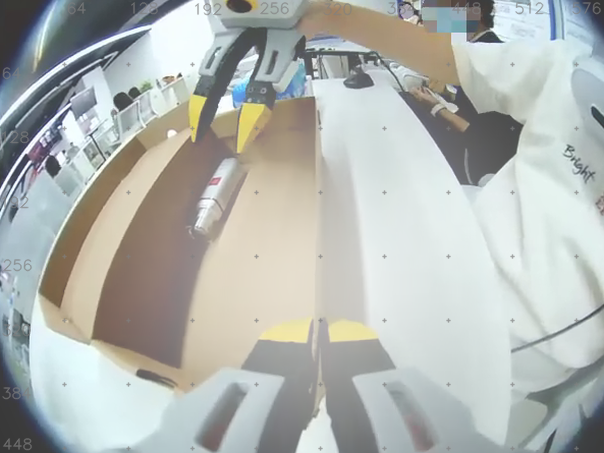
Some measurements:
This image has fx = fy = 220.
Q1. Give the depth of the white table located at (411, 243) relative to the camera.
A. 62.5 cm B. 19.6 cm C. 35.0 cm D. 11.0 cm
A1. B. 19.6 cm

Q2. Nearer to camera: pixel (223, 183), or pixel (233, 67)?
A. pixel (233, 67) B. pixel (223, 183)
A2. A. pixel (233, 67)

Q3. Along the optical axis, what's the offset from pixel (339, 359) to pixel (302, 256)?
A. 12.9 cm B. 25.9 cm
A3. A. 12.9 cm

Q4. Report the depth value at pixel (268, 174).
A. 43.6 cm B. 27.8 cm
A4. B. 27.8 cm

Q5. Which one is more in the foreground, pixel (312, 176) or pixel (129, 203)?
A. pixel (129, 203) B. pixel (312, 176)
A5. A. pixel (129, 203)

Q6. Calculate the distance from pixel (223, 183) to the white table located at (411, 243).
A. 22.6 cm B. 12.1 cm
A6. A. 22.6 cm

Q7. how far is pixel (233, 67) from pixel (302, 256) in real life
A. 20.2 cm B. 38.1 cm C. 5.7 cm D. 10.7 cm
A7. A. 20.2 cm

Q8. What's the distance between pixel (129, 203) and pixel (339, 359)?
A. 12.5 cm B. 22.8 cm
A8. B. 22.8 cm

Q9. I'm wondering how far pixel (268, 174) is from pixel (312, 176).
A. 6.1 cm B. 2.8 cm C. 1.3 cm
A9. A. 6.1 cm

